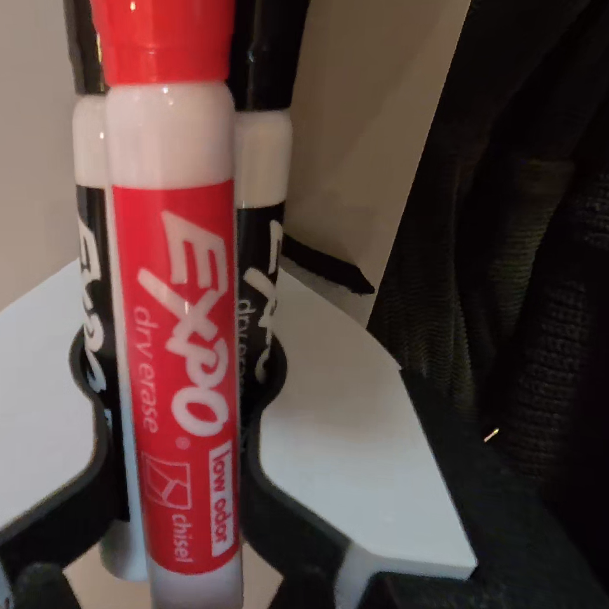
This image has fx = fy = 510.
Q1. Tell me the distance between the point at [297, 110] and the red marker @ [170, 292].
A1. 11.0 cm.

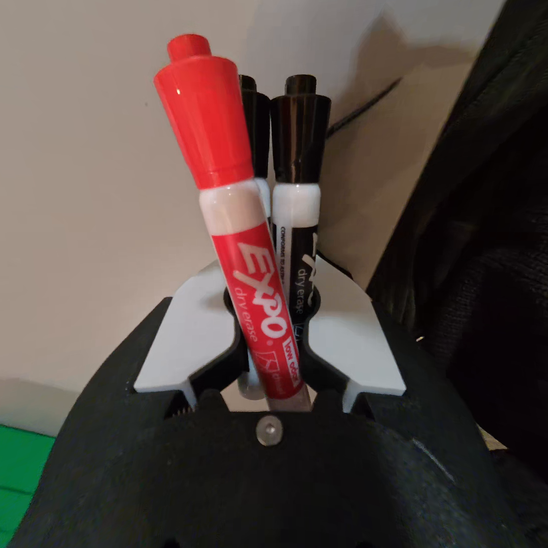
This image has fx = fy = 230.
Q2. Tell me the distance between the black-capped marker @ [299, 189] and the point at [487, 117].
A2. 20.9 cm.

